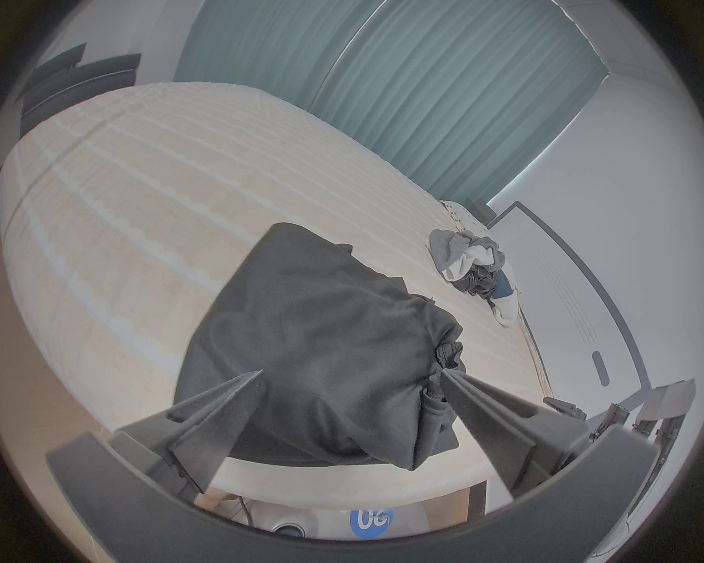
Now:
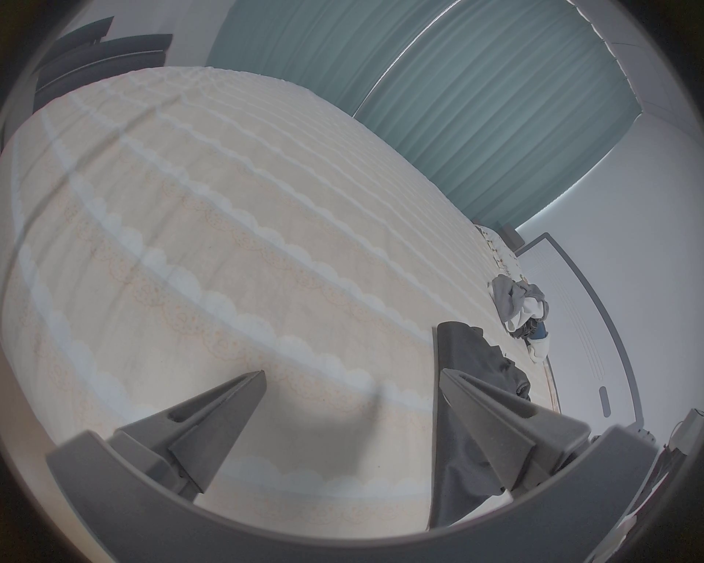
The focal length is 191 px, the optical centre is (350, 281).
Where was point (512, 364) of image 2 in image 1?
[430, 301]
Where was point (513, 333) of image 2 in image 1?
[456, 284]
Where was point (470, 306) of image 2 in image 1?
[366, 239]
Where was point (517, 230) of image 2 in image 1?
[489, 204]
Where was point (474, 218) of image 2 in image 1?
[442, 196]
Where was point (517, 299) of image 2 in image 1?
[455, 245]
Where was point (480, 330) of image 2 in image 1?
[346, 245]
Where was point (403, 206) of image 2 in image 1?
[304, 161]
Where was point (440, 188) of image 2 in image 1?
[403, 169]
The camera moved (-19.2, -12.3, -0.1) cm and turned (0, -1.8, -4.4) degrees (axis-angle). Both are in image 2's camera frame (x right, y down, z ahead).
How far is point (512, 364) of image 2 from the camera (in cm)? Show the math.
Match in image 1: (430, 301)
Lens distortion: too large to triangulate
Estimated depth ≈ 28.6 cm
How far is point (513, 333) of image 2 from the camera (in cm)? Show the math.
Match in image 1: (456, 284)
Lens distortion: too large to triangulate
Estimated depth ≈ 44.8 cm
